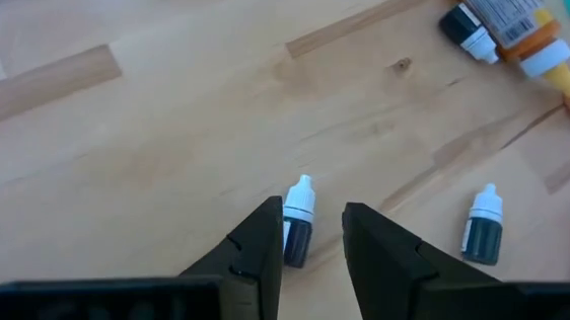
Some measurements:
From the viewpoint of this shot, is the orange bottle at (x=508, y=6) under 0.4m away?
Yes
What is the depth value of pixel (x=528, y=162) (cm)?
Estimated at 22cm.
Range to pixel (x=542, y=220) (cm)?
Close to 22cm.
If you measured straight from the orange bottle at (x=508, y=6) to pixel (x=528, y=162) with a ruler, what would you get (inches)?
roughly 4in
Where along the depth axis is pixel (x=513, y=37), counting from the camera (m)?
It's roughly 0.22m from the lens.
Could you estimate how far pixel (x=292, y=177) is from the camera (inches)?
About 8in.
